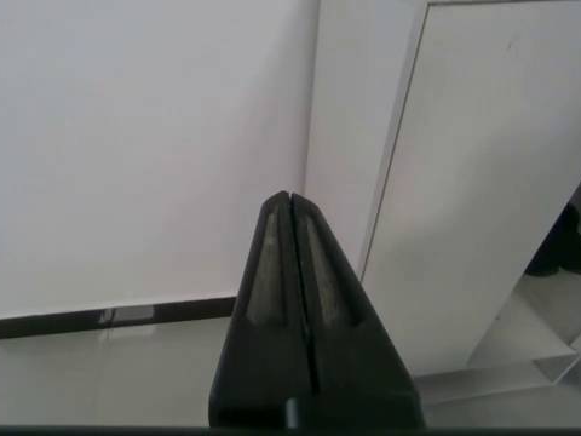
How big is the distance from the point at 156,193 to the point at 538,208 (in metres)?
0.449

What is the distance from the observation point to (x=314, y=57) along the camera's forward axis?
0.471 metres

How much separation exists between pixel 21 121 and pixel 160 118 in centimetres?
16.1

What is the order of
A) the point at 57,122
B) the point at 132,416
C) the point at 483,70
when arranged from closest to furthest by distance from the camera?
the point at 483,70 → the point at 57,122 → the point at 132,416

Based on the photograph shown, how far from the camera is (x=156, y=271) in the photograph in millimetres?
629

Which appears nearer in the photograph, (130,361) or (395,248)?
(395,248)

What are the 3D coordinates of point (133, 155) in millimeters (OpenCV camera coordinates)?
(-202, -80, 493)

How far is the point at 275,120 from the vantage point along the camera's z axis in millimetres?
508

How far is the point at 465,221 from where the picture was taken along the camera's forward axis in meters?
0.401

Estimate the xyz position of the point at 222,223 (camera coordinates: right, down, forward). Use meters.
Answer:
(-0.105, 0.009, 0.593)

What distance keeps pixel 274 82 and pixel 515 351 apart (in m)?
0.573

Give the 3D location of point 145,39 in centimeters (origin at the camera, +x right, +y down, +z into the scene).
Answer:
(-15.7, -19.3, 41.6)

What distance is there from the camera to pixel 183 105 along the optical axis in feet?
1.541

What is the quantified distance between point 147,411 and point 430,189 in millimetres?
561

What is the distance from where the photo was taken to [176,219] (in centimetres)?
56.9

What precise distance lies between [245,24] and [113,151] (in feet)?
0.731

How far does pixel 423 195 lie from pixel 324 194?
0.461 ft

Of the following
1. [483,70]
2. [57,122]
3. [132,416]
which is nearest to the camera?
[483,70]

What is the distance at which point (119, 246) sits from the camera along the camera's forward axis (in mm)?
578

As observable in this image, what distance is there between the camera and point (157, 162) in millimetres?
508

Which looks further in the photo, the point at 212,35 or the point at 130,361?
the point at 130,361

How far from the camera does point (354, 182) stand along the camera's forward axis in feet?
1.282

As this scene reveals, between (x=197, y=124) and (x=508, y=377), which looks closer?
(x=197, y=124)
